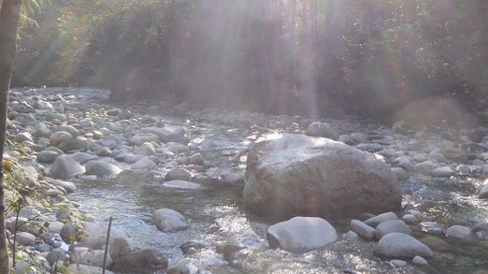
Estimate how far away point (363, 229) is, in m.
5.59
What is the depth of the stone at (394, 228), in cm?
553.1
